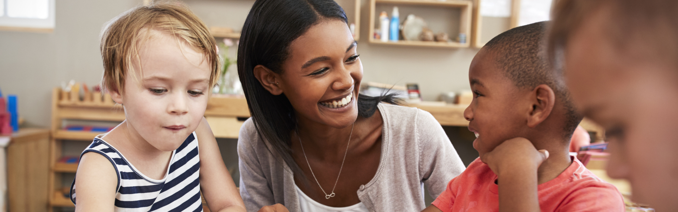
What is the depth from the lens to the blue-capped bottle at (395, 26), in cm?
316.0
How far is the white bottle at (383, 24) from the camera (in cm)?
315.8
